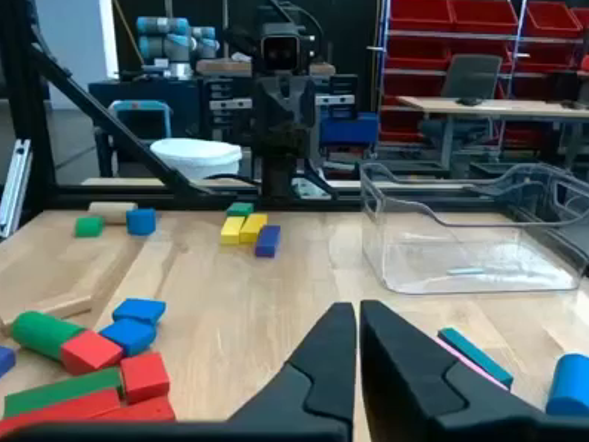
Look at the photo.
Q: Poking the red block near (144, 368) so it moves away from the image's vertical centre line: right or left side?
A: Right
Q: Splitting the image down the middle and listing items per half, on which half's list, right or left, does the red block near (144, 368) not appear?
A: Right
